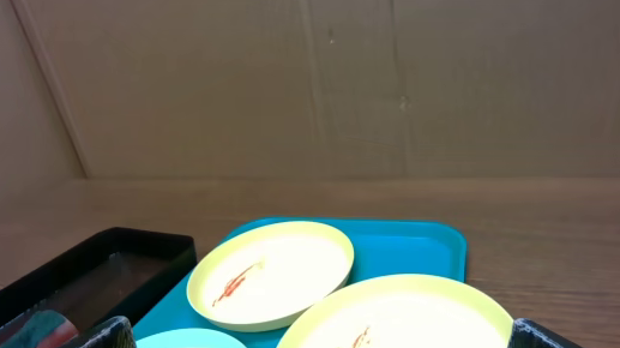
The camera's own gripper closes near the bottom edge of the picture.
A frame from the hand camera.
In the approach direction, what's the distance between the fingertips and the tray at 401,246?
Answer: Approx. 31.3 cm.
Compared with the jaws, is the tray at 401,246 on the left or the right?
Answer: Pretty sure it's right.
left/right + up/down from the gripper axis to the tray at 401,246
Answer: It's 9.2 cm right and 16.7 cm down.
